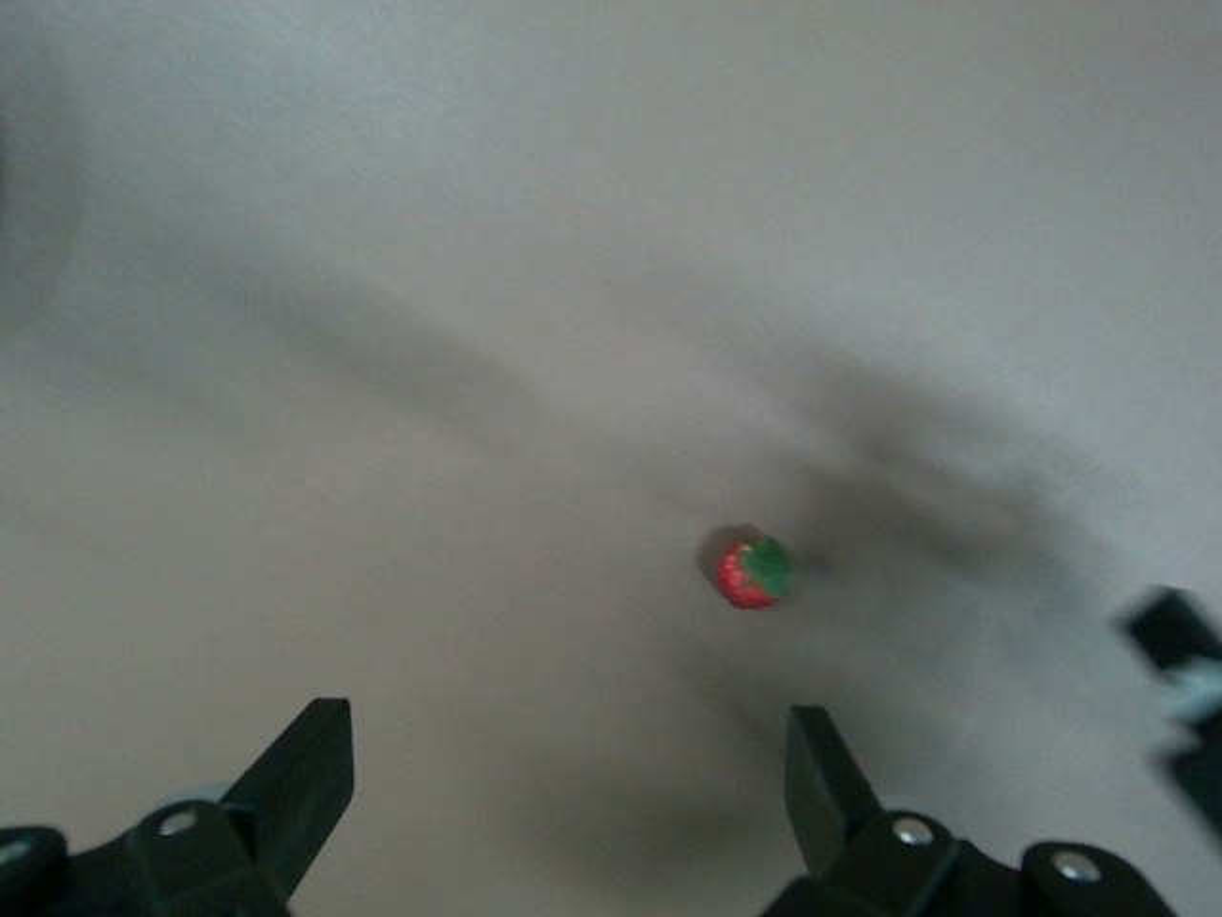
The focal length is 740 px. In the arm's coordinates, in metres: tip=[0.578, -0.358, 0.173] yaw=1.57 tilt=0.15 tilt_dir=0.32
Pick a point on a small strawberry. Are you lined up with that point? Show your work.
Small strawberry: at (753, 572)
Spot straight below the gripper: (574, 514)
Error right in the picture ≈ 0.077 m
Error up in the picture ≈ -0.021 m
Picture right, in the arm's axes = (cos(yaw), sin(yaw)) = (cos(1.57), sin(1.57)) = (0.001, 1.000)
Picture up, in the arm's axes = (-sin(yaw), cos(yaw)) = (-1.000, 0.001)
Move = error right × picture right + error up × picture up = 0.077 × (0.001, 1.000) + (-0.021) × (-1.000, 0.001) = (0.021, 0.077) m
New position = tip + move = (0.578, -0.358) + (0.021, 0.077) = (0.599, -0.281) m
Distance to move = √(0.021² + 0.077²) = 0.080 m
Lined up (within 0.02 m)? 0.080 ≥ 0.02, so no
